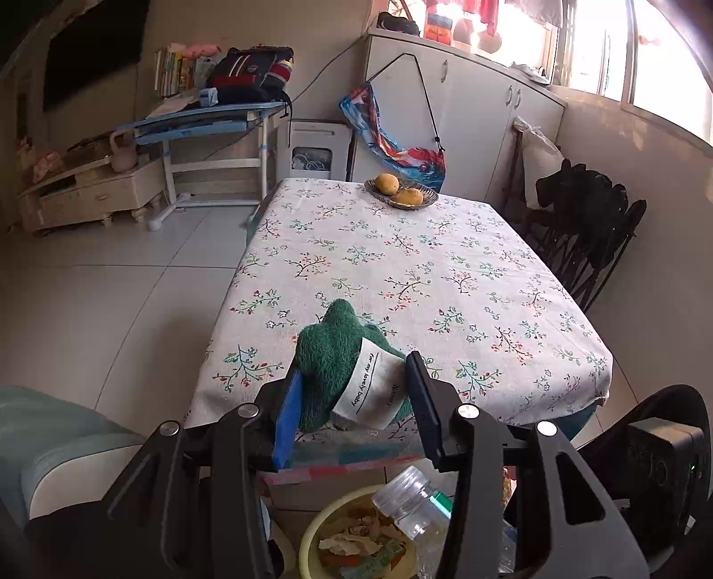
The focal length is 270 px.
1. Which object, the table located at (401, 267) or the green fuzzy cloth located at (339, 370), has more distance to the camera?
The table lies farther out.
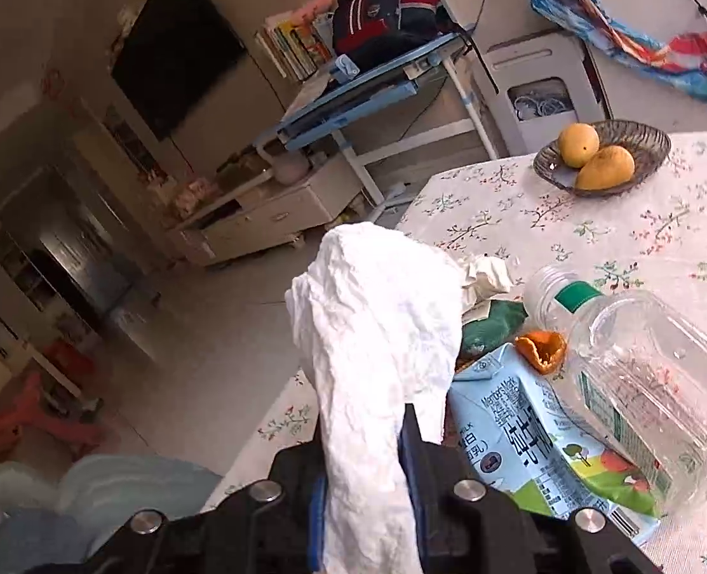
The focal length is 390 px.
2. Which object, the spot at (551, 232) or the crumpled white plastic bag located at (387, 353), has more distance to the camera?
The spot at (551, 232) lies farther out.
